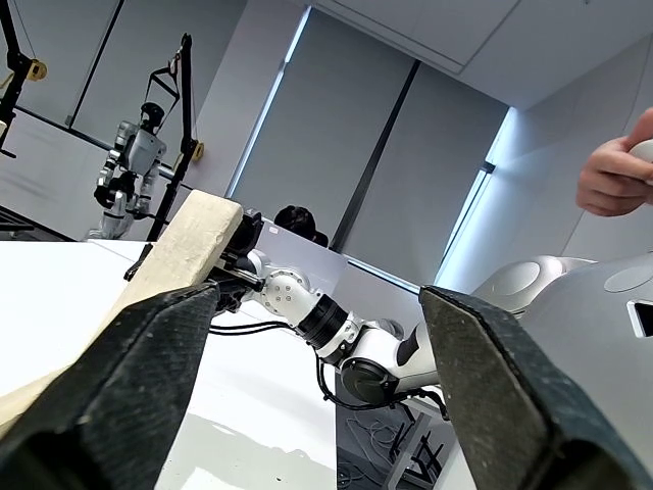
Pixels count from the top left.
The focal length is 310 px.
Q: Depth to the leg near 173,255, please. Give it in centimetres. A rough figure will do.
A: Roughly 22 centimetres from the viewpoint.
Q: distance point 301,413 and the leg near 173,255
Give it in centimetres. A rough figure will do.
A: Just about 34 centimetres.
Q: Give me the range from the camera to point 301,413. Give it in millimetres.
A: It's about 467 millimetres away.
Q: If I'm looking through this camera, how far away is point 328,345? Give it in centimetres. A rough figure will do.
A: 38 centimetres from the camera.
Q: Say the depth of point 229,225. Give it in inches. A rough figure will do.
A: The depth is 9 inches.
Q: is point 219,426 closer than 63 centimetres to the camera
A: yes
